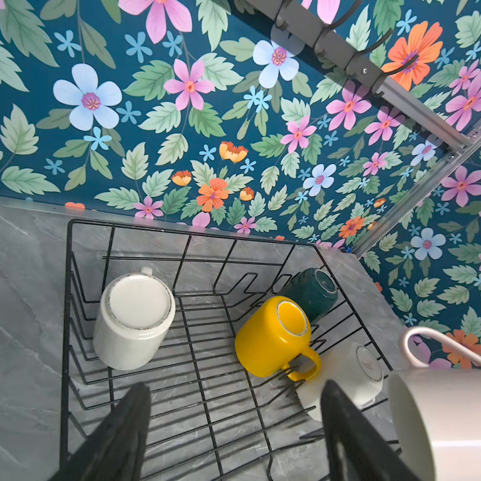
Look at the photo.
Can I get the width of the white mug seen at (x=136, y=311)?
(a) 17 cm
(b) 24 cm
(c) 11 cm
(d) 8 cm
Answer: (d)
What distance separates the yellow mug seen at (x=275, y=334) from the camera?
(a) 36 cm
(b) 107 cm
(c) 186 cm
(d) 62 cm
Answer: (a)
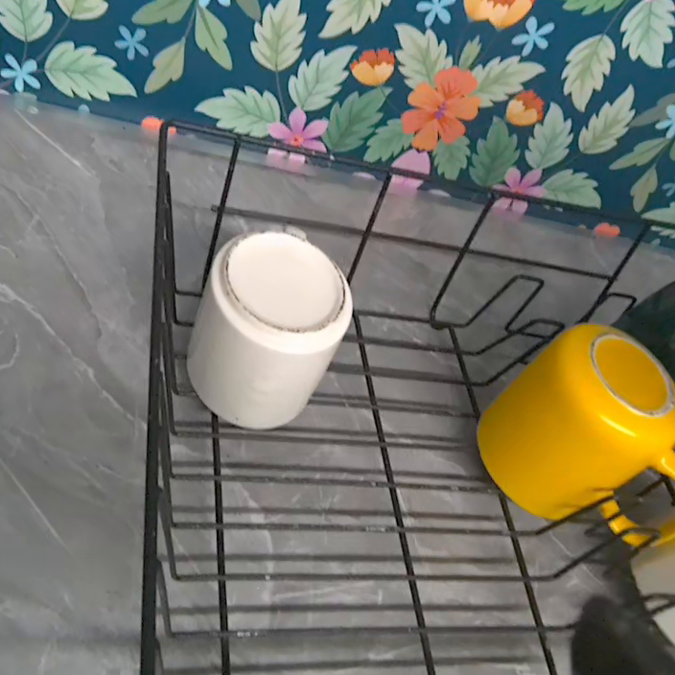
What distance separates the white mug seen at (x=274, y=315) from the camera?
(a) 12 cm
(b) 34 cm
(c) 24 cm
(d) 17 cm
Answer: (b)
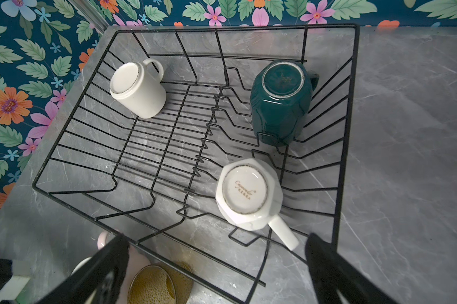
What distance separates the dark green mug seen at (x=285, y=84) from the camera?
(a) 9 cm
(b) 44 cm
(c) 20 cm
(d) 4 cm
Answer: (c)
